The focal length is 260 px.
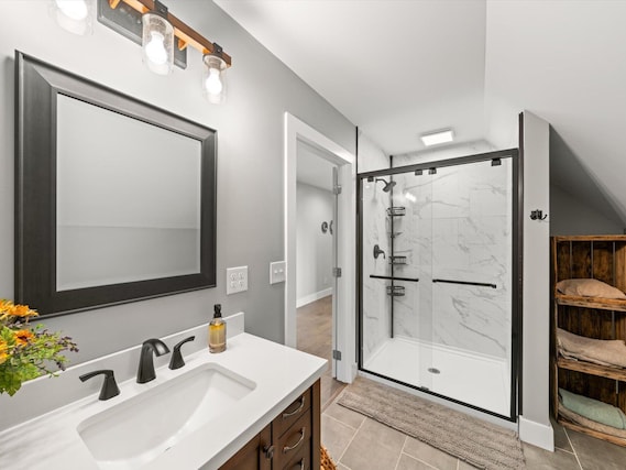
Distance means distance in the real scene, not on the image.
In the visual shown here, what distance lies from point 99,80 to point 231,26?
0.78 m

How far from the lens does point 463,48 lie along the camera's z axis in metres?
1.53

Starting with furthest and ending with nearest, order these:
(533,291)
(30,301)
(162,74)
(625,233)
(625,233), (533,291), (162,74), (30,301)

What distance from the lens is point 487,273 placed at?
2388mm

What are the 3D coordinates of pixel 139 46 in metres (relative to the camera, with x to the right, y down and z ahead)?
(-0.64, -0.70, 0.96)

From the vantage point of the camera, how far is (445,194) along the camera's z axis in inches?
94.2

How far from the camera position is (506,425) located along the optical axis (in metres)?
1.87

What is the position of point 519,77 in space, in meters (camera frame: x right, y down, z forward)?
(1.15, -0.88, 1.49)

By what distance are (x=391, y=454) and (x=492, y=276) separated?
1643 mm

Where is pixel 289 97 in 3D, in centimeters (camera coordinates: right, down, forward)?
(-15, -90, 172)

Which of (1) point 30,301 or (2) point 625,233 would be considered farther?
(2) point 625,233

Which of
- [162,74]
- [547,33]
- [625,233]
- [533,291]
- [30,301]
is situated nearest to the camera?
[30,301]

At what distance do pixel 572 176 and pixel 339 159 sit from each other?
1820 millimetres

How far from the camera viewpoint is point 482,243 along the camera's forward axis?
2365 millimetres

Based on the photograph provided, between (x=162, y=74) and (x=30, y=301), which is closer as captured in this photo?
(x=30, y=301)

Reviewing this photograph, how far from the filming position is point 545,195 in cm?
168

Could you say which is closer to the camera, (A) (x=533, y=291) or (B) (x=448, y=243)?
(A) (x=533, y=291)

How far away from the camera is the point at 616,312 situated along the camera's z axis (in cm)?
191

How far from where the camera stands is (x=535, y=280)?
171 cm

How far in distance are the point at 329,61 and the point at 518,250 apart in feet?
5.78

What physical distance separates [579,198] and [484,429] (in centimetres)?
212

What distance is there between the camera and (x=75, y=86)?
81 cm

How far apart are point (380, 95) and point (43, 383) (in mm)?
2364
